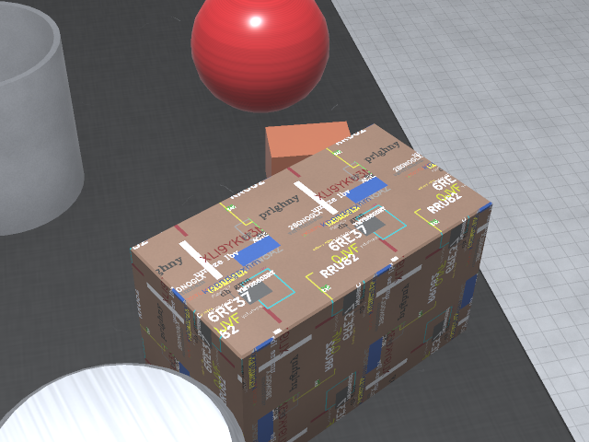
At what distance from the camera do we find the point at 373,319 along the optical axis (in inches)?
14.32

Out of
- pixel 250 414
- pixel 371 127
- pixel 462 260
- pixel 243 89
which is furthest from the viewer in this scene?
pixel 243 89

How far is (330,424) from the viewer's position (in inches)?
15.33

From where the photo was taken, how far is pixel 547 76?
2.017m

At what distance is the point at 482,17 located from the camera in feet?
7.210

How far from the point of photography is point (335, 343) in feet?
1.161

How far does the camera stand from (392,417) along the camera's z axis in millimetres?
394

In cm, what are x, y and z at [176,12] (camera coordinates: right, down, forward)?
(-8.1, -14.3, 64.0)

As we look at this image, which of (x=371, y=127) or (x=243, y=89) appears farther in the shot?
(x=243, y=89)

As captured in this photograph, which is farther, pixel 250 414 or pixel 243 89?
pixel 243 89

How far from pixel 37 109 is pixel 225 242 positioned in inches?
5.46

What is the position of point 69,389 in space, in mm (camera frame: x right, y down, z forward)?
(-64, 48, 266)

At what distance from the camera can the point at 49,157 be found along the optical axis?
1.507 ft

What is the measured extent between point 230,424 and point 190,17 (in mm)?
426

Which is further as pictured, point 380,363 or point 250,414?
point 380,363

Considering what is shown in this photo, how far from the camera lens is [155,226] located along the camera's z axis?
18.88 inches

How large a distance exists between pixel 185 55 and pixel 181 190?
0.133 m

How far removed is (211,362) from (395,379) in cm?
10.3

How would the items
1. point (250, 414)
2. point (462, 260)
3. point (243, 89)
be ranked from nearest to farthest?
point (250, 414) → point (462, 260) → point (243, 89)

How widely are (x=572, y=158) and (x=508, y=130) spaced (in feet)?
0.464

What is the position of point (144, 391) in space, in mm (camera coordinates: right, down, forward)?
(-43, 49, 266)

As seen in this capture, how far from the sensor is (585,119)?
1.904 metres

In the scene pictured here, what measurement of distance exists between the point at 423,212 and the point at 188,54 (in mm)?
278
